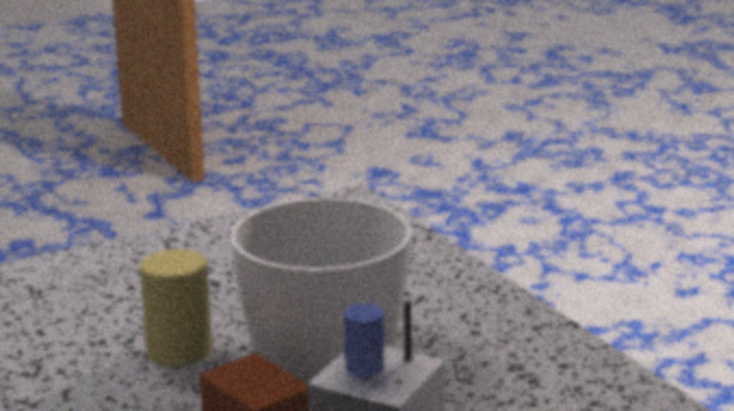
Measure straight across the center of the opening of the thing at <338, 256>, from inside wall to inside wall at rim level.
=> 12.1cm.
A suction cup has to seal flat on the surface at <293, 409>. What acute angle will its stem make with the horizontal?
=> 1 degree.
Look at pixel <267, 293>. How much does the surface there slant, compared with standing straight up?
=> 6 degrees.
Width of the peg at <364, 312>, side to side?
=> 2.5cm.
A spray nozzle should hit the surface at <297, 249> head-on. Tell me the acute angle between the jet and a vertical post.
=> 82 degrees.
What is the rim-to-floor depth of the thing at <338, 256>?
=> 9.0cm.
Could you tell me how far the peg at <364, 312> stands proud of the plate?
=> 3.8cm.
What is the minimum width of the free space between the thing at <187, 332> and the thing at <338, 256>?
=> 1.9cm.
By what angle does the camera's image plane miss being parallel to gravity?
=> 22 degrees.
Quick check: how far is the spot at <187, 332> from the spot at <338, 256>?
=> 13.2cm.
